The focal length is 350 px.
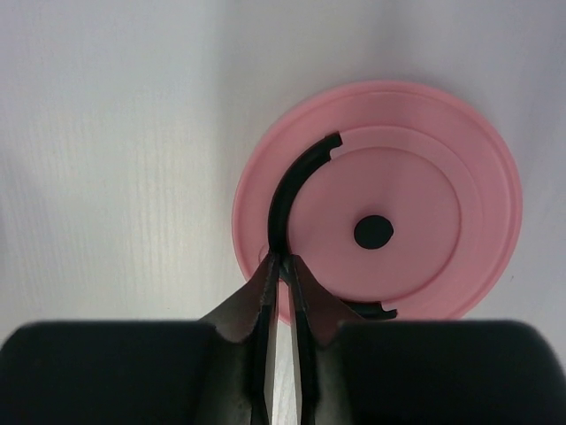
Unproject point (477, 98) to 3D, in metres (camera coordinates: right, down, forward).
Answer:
(0.079, -0.049, 0.143)

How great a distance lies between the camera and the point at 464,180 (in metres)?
0.150

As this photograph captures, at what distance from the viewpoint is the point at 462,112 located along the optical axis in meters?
0.141

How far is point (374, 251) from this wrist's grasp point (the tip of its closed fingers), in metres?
0.046

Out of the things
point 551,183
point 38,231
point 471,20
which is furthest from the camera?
point 38,231

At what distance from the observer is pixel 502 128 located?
0.482ft

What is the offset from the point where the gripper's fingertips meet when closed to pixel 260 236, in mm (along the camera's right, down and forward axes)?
(-10, -10, 12)

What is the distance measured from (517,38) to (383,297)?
12.3 cm

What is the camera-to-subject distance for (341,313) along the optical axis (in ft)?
0.271

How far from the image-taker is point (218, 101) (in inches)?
5.84

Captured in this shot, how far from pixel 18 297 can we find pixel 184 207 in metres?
0.115

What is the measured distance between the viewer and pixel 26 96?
151mm

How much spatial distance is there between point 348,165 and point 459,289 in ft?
0.272

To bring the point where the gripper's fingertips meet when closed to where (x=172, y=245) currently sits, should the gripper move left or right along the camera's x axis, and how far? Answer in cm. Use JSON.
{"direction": "left", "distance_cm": 5.6}

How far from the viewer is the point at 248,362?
63mm

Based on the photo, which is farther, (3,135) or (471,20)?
(3,135)

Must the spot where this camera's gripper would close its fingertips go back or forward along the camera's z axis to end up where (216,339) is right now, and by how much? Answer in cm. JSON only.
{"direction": "back", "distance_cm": 11.0}

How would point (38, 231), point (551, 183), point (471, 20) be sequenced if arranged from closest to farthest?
point (471, 20) → point (551, 183) → point (38, 231)

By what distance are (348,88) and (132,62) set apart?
0.091 meters

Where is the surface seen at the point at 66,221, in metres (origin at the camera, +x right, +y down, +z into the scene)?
(-0.111, 0.003, 0.173)

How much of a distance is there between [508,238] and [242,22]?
0.149 meters

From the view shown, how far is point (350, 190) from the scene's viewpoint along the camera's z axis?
0.154m

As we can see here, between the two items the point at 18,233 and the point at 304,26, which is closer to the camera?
the point at 304,26

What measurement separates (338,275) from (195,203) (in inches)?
3.04

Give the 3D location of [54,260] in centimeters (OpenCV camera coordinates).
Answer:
(-12.3, 2.4, 18.1)

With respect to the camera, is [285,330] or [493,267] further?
[285,330]

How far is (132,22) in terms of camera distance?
13.9 centimetres
